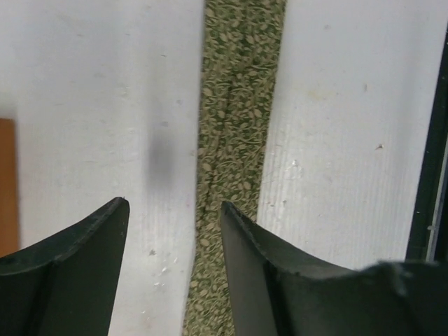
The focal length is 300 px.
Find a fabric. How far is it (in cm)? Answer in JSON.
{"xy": [243, 22], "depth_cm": 23.7}
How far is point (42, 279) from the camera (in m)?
0.060
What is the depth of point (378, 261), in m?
0.265
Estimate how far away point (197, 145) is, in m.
0.254
